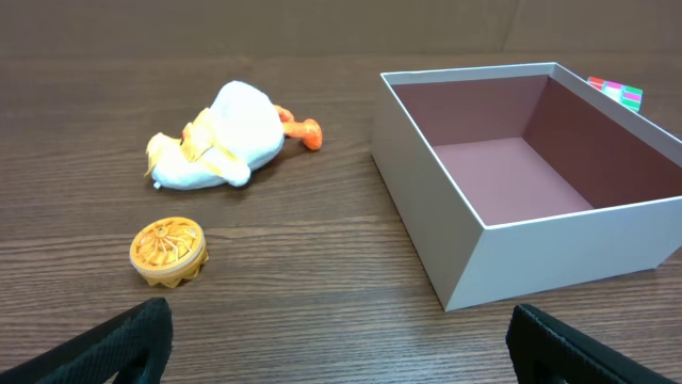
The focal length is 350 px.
### which closer to fingertip, the duck seen at (228, 143) or the round toy seen at (168, 255)
round toy

